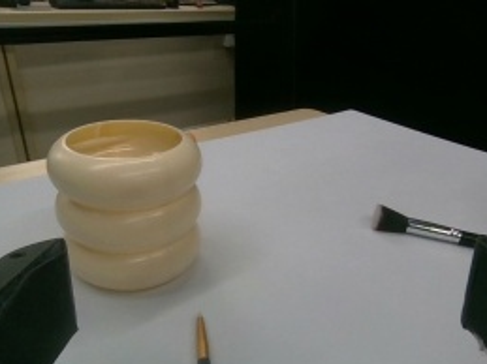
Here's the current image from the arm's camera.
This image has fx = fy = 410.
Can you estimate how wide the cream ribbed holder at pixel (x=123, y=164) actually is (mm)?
97 mm
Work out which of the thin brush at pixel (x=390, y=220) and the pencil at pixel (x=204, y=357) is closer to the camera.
The pencil
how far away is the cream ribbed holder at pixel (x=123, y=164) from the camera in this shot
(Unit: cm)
24.3 cm
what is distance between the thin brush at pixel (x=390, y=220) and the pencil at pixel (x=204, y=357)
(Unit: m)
0.224 m
